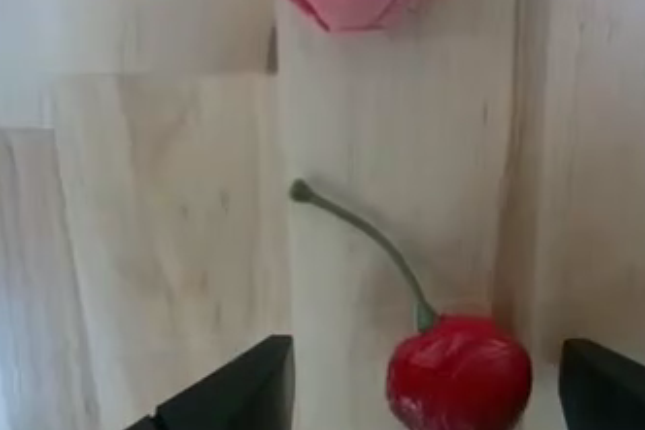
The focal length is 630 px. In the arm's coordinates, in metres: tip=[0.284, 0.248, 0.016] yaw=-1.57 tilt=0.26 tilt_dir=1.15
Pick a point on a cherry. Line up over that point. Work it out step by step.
Cherry: pixel (459, 382)
Where the gripper would land: (431, 362)
Offset right in the picture ≈ 0.005 m
Offset up in the picture ≈ 0.000 m
Picture right, in the arm's axes = (cos(yaw), sin(yaw)) = (cos(-1.57), sin(-1.57)) = (0.001, -1.000)
Picture up, in the arm's axes = (-sin(yaw), cos(yaw)) = (1.000, 0.001)
Move = offset right × picture right + offset up × picture up = 0.005 × (0.001, -1.000) + 0.000 × (1.000, 0.001) = (0.000, -0.005) m
Goal = tip + move = (0.284, 0.248) + (0.000, -0.005) = (0.284, 0.243) m
Length of the move = √(0.000² + (-0.005)²) = 0.005 m
Lined up to begin with (within 0.02 m)? 0.005 < 0.02, so yes
